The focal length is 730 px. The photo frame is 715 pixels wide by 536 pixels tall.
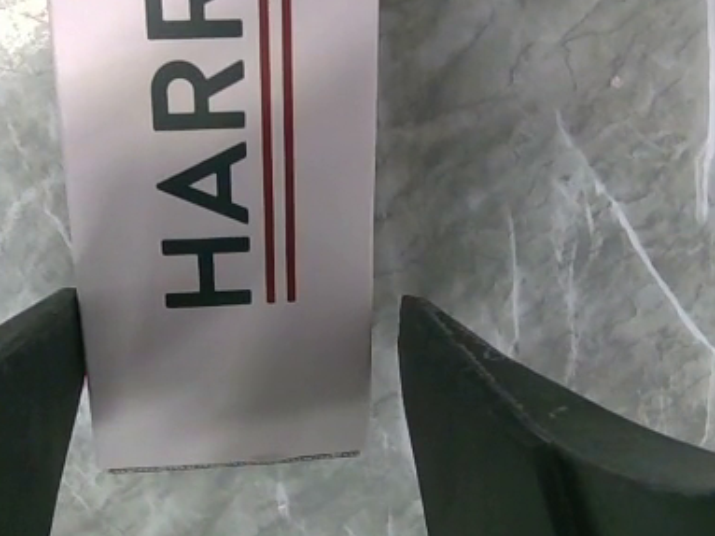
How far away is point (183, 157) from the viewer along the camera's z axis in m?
0.125

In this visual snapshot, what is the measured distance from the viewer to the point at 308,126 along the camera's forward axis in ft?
0.418

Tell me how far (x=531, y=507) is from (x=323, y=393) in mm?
70

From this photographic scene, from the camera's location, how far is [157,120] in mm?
122

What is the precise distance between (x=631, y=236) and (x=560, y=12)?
59 mm

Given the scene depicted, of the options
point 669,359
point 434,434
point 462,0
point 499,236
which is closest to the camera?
point 434,434

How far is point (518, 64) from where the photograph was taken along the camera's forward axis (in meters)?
0.168

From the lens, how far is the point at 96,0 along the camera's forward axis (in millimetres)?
114

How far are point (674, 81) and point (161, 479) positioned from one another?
160 mm

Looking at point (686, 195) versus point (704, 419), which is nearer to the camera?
point (686, 195)

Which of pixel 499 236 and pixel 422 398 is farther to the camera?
pixel 499 236

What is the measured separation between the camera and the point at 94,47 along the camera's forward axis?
4.56 inches

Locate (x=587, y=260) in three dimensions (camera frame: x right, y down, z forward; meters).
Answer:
(0.057, -0.002, 0.190)

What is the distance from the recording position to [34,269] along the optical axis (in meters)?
0.163

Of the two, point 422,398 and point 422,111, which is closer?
point 422,398

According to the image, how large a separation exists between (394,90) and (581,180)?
0.052 meters

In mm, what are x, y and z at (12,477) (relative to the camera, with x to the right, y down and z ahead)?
(-51, 31, 104)

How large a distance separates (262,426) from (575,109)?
0.102m

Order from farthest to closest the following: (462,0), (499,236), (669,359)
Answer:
(669,359), (499,236), (462,0)

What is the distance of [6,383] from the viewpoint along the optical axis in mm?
101

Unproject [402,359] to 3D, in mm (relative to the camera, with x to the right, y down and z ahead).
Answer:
(9, 19, 158)

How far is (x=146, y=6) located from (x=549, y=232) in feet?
0.368

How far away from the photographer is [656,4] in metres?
0.170
